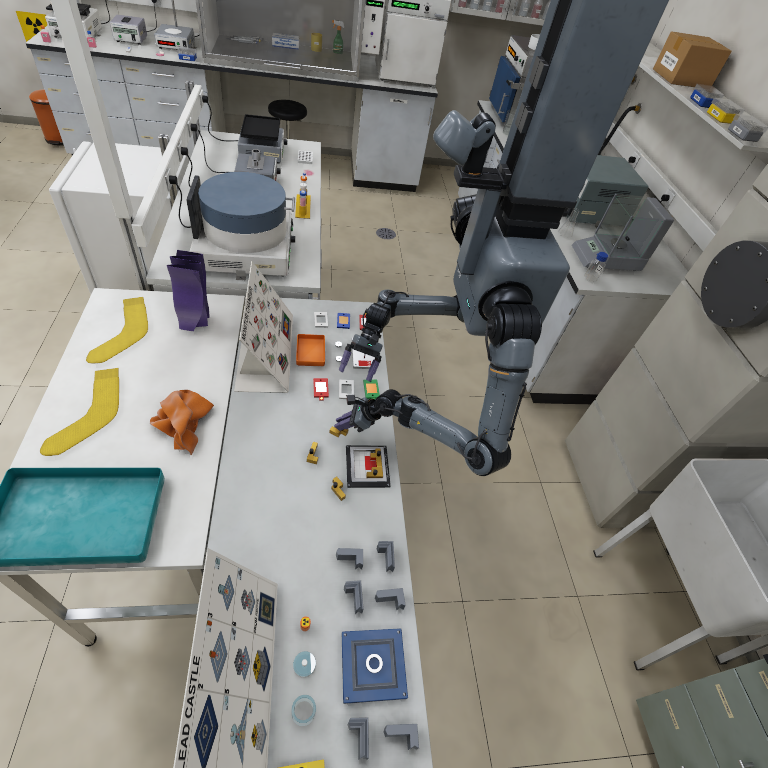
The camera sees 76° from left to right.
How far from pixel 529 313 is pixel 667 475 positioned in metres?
1.521

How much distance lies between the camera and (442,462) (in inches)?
106.87

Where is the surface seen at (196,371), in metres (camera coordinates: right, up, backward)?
(-0.689, 0.046, -1.801)

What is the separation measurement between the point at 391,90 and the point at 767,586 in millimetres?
3952

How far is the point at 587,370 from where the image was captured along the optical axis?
289.2 centimetres

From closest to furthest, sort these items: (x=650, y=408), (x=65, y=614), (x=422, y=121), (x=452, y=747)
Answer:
(x=65, y=614) < (x=452, y=747) < (x=650, y=408) < (x=422, y=121)

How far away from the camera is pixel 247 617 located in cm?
118.6

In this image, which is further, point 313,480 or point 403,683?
point 313,480

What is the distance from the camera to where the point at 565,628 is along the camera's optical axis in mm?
2222

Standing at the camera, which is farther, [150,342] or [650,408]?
[650,408]

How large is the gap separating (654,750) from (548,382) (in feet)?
5.821

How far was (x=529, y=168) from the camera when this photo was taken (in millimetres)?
1034

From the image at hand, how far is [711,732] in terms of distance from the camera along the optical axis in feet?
5.268

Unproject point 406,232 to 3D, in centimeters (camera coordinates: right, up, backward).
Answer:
(19.2, 129.5, -418.7)

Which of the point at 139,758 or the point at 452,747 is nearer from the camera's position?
the point at 139,758

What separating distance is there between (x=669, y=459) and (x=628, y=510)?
46.2 cm

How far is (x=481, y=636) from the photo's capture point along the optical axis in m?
2.151

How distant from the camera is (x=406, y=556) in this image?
1.454 meters

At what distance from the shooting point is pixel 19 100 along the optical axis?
171.37 inches

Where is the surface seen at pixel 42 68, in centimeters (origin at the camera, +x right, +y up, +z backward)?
(-251.5, 232.3, -360.7)

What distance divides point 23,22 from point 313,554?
5012 mm

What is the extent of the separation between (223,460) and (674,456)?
1801 mm

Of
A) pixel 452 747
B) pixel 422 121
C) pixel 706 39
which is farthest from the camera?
pixel 422 121
